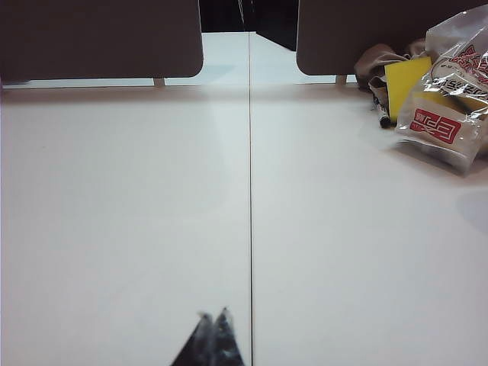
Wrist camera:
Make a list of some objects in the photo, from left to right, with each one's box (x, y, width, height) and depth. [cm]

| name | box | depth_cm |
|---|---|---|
| brown cloth | [355, 39, 71, 69] | 66.8 |
| black marker | [374, 95, 17, 33] | 55.9 |
| yellow sponge | [385, 57, 47, 64] | 55.9 |
| clear plastic bag | [396, 5, 92, 167] | 43.4 |

